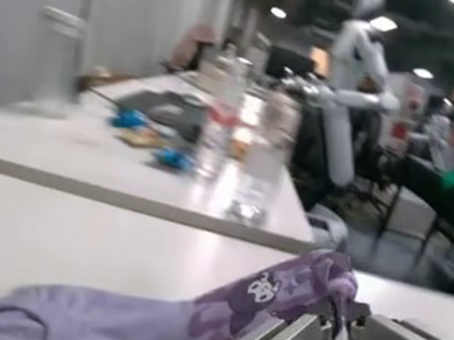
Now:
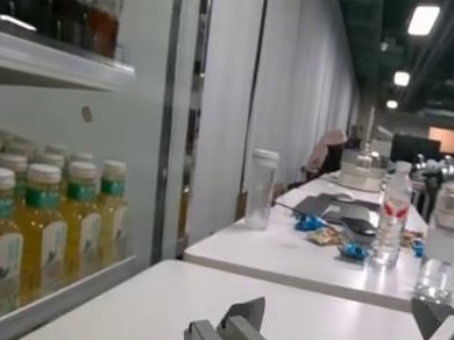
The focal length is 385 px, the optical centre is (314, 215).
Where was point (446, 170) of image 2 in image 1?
[308, 89]
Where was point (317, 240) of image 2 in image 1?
[129, 139]
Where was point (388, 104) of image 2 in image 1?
[273, 11]
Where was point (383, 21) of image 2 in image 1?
out of view
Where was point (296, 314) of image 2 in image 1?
[47, 225]
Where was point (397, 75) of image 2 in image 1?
out of view
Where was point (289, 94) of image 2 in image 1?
out of view
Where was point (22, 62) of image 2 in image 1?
out of view
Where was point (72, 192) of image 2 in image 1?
out of view
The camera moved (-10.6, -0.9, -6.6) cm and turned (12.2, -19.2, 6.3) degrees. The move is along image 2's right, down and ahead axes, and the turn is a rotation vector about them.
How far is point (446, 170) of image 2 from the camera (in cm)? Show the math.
Match in image 1: (308, 89)
Lens distortion: small
Corrected for the turn = (308, 89) rotated by (-12.2, 19.2, -6.3) degrees = (429, 166)
Disparity in x = 429 - 446 = -17 px
Pixels from centre = 429 - 314 = 115 px
Depth = (focal length * move right - pixels from centre * move ahead) / disparity = (385 * (-10.6) - 115 * (-6.6)) / (-17) = (-4081 - (-759)) / (-17) = -3322 / (-17) = 195.4 cm
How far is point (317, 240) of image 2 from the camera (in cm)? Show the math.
Match in image 1: (129, 139)
Lens distortion: small
Corrected for the turn = (129, 139) rotated by (-12.2, 19.2, -6.3) degrees = (270, 237)
Disparity in x = 270 - 317 = -47 px
Pixels from centre = 270 - 314 = -44 px
Depth = (focal length * move right - pixels from centre * move ahead) / disparity = (385 * (-10.6) - (-44) * (-6.6)) / (-47) = (-4081 - 290.4) / (-47) = -4371.4 / (-47) = 93.0 cm
